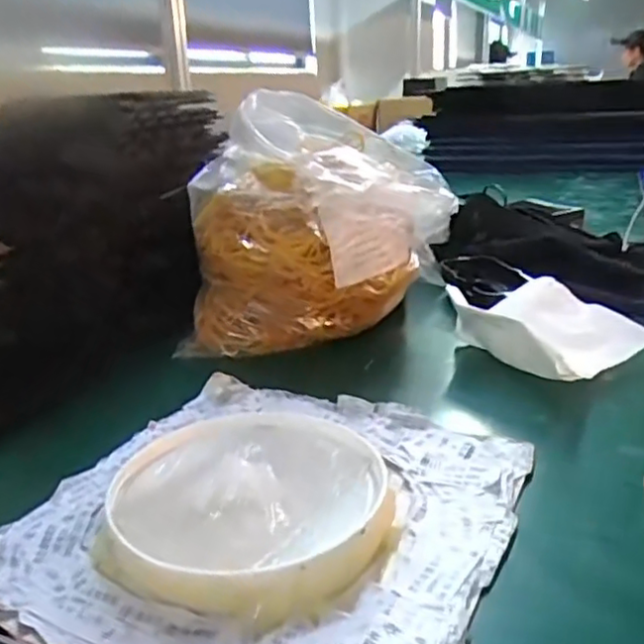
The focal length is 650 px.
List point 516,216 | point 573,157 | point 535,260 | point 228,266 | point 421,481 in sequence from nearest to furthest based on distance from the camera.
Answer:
point 421,481 → point 228,266 → point 535,260 → point 516,216 → point 573,157

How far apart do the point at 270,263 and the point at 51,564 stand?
0.232 meters

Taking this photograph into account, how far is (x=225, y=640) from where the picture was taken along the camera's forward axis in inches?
8.86

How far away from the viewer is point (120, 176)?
49.5cm

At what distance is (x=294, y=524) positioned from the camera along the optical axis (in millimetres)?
265

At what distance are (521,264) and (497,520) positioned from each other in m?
0.328

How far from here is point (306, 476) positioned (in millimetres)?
297

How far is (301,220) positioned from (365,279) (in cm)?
6.4

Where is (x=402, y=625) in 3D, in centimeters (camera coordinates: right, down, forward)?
(2.8, 10.6, 22.6)

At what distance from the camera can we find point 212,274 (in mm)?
463

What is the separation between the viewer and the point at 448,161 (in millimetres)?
1295

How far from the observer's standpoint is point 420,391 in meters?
0.407

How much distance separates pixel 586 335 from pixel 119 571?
32.5 cm

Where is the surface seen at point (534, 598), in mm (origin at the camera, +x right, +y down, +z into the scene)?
(79, 103, 241)

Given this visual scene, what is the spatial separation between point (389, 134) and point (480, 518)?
1.576 meters

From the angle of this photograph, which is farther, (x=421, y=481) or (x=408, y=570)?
(x=421, y=481)

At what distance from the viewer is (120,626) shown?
0.232 metres

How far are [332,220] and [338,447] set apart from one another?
170 mm

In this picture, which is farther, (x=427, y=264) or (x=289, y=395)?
(x=427, y=264)

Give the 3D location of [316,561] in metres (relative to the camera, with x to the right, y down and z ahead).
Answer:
(-0.002, 0.087, 0.236)

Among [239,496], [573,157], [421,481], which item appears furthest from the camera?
[573,157]

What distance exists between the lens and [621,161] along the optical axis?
3.928ft

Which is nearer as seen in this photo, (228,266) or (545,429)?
(545,429)
